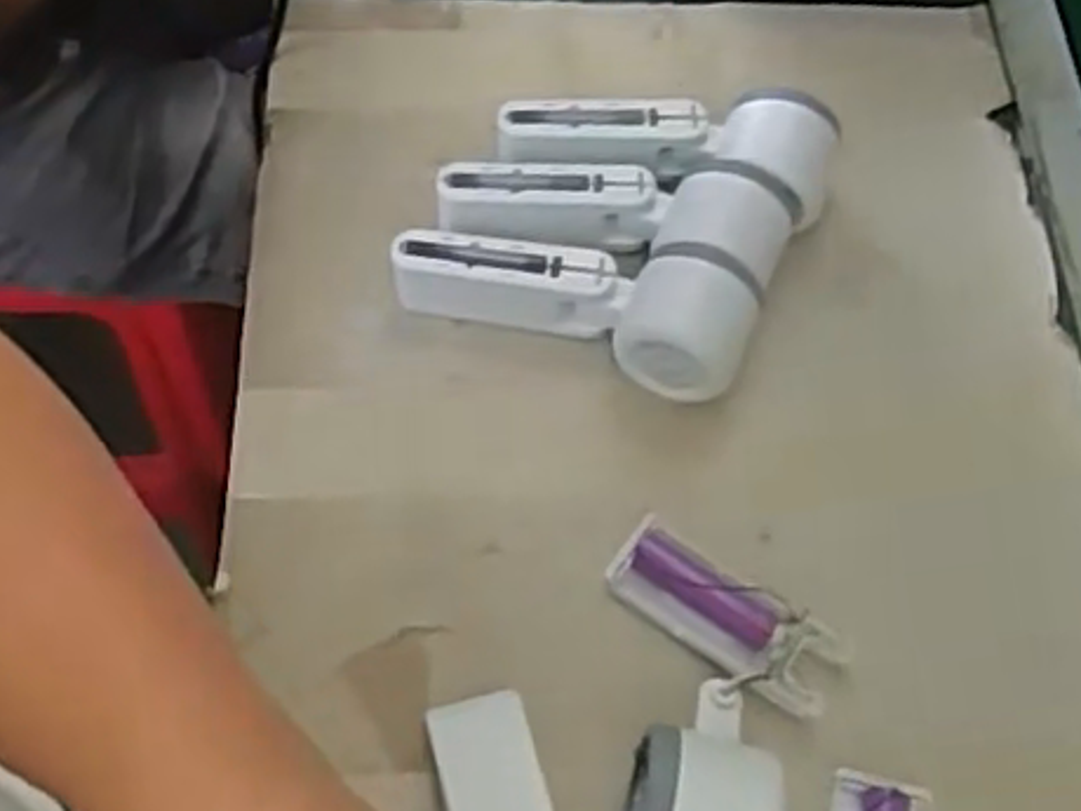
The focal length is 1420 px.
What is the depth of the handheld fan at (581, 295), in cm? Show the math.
Edge pixels: (393, 239), (744, 358)
Actual size ≈ 17.4 cm
Size in the image = sqrt((744 - 393)^2 + (358 - 239)^2) = 371 px
Depth = focal length * actual size / size in the image = 1420 * 17.4 / 371 = 66.6 cm
